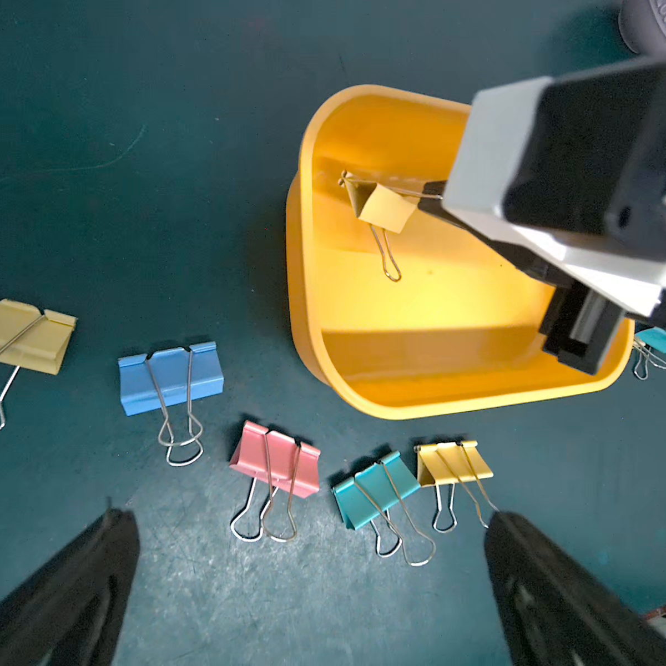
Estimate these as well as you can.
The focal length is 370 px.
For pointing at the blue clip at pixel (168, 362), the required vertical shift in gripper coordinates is down.
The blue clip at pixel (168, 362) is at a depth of 204 millimeters.
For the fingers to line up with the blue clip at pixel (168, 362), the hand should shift 79 millimeters left.
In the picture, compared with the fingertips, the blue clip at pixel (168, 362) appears higher.
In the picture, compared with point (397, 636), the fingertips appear higher.
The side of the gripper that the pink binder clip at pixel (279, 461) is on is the left.
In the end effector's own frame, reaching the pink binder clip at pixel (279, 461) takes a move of 19 millimeters left, 77 millimeters down and 97 millimeters forward.
